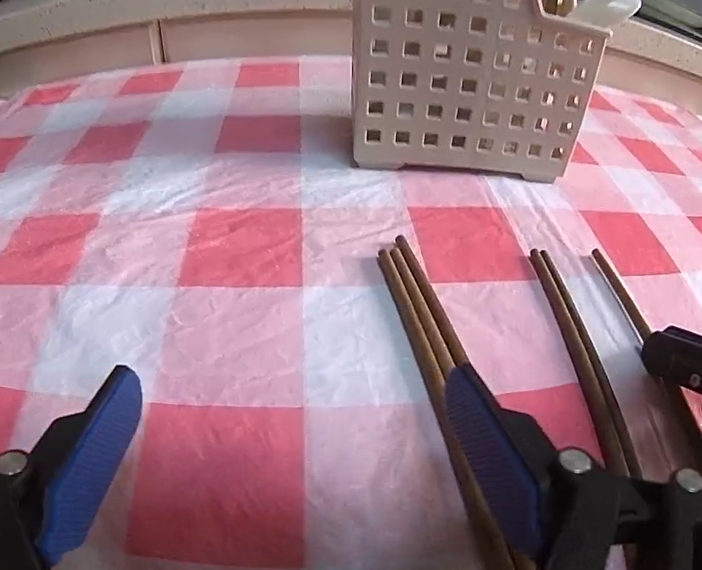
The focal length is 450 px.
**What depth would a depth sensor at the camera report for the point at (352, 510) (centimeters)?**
approximately 12.9 centimeters

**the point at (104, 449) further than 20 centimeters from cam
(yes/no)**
no

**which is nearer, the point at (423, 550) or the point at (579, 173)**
the point at (423, 550)

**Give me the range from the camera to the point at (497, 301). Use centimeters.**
approximately 19.5 centimeters

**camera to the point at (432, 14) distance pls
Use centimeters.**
approximately 19.3 centimeters

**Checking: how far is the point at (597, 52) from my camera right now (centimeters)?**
approximately 20.1 centimeters

